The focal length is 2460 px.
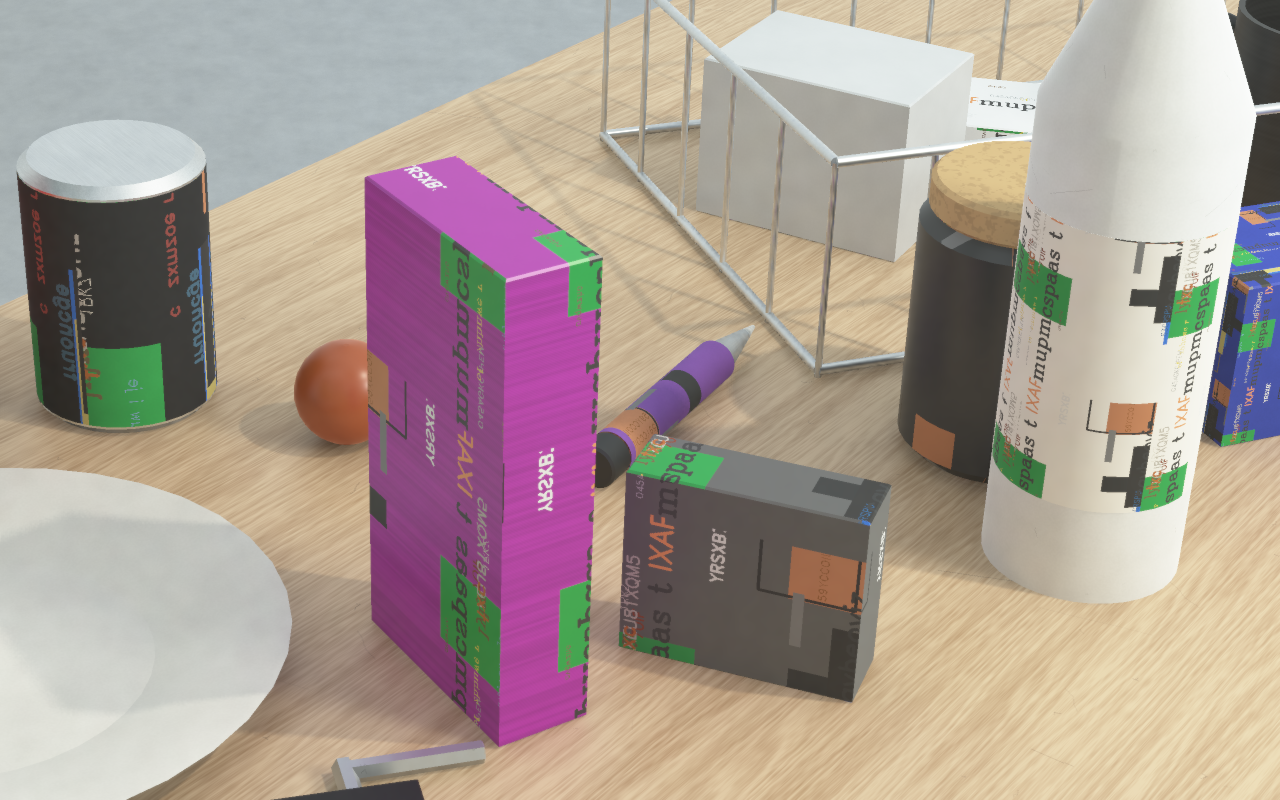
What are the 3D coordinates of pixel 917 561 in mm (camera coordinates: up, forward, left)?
(-62, 943, -106)

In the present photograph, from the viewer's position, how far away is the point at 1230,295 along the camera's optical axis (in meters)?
1.00

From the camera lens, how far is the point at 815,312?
1123 mm

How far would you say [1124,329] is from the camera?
866mm

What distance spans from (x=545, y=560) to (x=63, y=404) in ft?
0.94

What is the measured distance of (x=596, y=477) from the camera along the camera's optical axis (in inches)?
38.47

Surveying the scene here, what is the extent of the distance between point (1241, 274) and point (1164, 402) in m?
0.14

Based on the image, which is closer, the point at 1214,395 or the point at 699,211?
the point at 1214,395

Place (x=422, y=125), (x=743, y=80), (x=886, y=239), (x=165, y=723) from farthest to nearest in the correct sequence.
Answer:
(x=422, y=125), (x=886, y=239), (x=743, y=80), (x=165, y=723)

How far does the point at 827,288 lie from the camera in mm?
1047

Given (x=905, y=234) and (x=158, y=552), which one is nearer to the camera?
(x=158, y=552)

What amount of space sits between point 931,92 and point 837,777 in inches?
16.97

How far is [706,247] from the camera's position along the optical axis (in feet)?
3.83

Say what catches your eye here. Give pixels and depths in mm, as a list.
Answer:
- ball (335,392): 976 mm
- hex key (406,763): 813 mm

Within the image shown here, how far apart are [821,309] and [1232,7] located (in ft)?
1.87

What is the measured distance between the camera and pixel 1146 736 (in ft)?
2.79

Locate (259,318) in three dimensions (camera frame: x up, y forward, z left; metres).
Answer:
(0.036, 1.096, 0.169)

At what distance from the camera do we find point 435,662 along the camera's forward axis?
85.6cm
